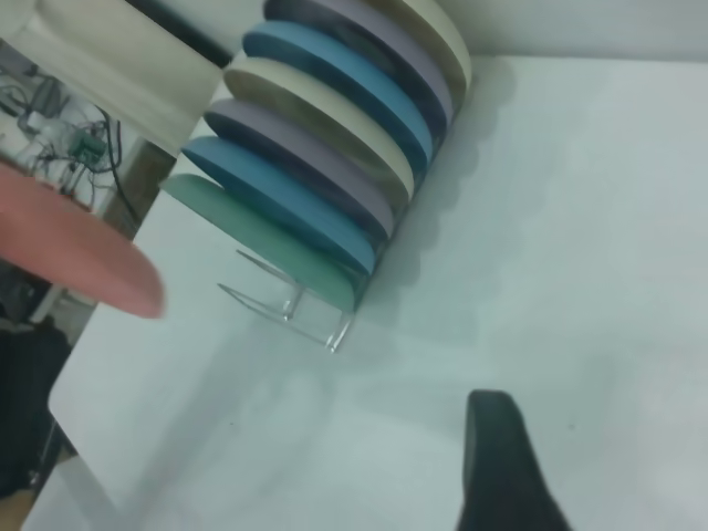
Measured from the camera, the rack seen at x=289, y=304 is 694 millimetres away.
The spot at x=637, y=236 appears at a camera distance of 476 millimetres.
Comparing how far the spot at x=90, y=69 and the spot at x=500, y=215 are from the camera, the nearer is the spot at x=500, y=215.
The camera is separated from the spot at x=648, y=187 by 485 millimetres.
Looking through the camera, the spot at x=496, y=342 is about 517 millimetres away.
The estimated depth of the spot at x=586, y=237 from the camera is 502 millimetres.
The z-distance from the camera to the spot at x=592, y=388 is 454 millimetres.
